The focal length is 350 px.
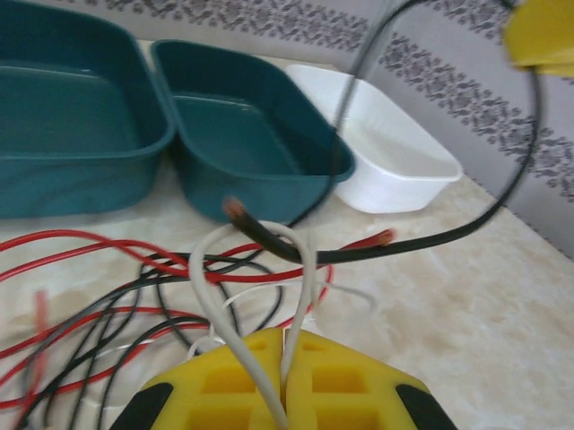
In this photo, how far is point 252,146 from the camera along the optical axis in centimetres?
40.5

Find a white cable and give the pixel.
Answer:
[204,296]

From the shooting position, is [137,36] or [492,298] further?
[137,36]

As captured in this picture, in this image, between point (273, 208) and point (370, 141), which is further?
point (370, 141)

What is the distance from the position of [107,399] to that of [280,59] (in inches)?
25.15

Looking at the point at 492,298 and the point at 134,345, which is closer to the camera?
the point at 134,345

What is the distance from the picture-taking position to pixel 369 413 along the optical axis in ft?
0.194

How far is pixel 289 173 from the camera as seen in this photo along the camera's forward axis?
39.1 centimetres

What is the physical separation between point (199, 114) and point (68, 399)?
322 mm

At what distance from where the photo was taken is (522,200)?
59.5 cm

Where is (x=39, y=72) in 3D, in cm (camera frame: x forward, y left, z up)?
(36.4, 25.2, 15.2)

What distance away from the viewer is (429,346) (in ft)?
0.933

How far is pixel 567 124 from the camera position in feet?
1.747

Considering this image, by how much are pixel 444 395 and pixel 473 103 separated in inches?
21.89

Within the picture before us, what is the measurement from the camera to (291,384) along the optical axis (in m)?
0.064

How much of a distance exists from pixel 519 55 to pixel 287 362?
0.129m

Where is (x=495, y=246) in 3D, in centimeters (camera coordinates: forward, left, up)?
(43.8, -26.9, -3.6)

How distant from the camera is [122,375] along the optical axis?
19.4cm
